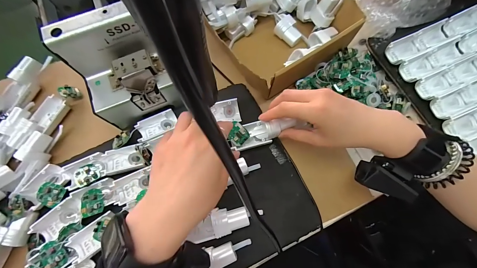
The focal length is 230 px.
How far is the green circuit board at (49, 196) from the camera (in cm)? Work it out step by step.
Opposite edges: (56, 183), (44, 205)
Real span ≈ 3.4 cm
Span in the image = √((56 − 44)² + (205 − 183)²) = 25 px
Depth = focal length × real span ÷ span in the image = 230 × 3.4 ÷ 25 = 31.3 cm
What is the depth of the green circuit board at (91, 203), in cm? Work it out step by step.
Opposite edges: (92, 188), (92, 215)
Real span ≈ 3.6 cm
Span in the image = 215 − 188 = 27 px
Depth = focal length × real span ÷ span in the image = 230 × 3.6 ÷ 27 = 30.7 cm
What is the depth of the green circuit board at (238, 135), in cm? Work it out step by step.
Opposite edges: (231, 122), (248, 138)
Real span ≈ 3.3 cm
Span in the image = √((248 − 231)² + (138 − 122)²) = 23 px
Depth = focal length × real span ÷ span in the image = 230 × 3.3 ÷ 23 = 33.0 cm
